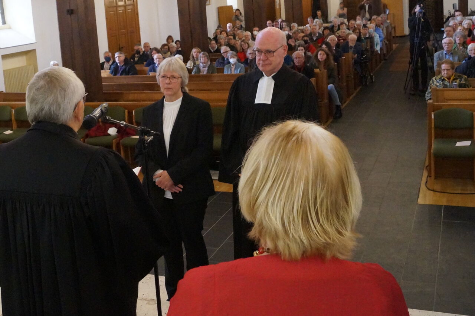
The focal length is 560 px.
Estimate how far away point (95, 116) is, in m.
2.289
